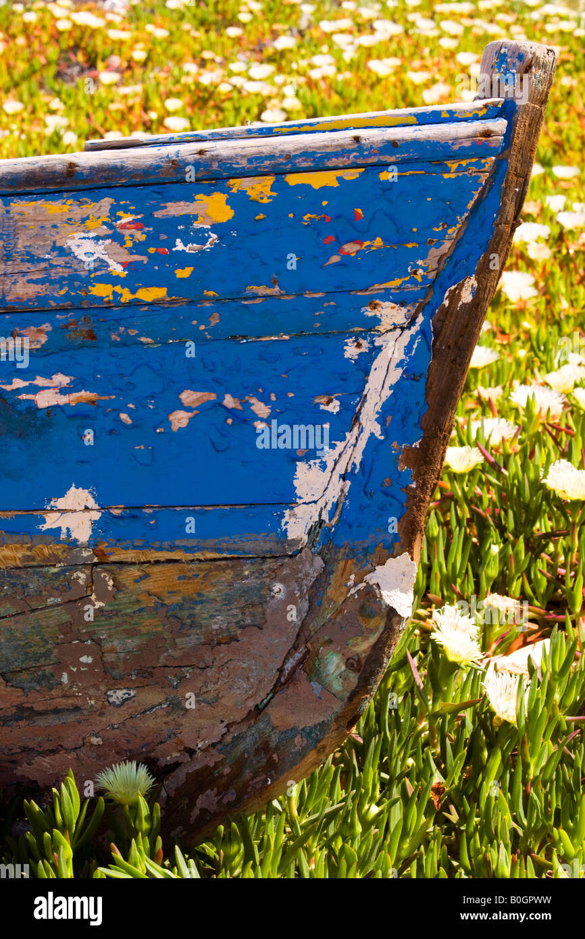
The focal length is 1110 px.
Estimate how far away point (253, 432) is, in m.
1.306
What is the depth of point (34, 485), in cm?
131.5
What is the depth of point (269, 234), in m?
1.256
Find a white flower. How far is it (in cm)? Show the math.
Location: (501, 693)
Edge pixels: (492, 662), (510, 723)
Size in the image = √((510 − 492)² + (723 − 662)²) = 64 px
Physical size ≈ 8.0 cm
Distance from the camera = focal length × physical size ÷ size in the image = 1110 × 8.0 ÷ 64 = 138.8 cm
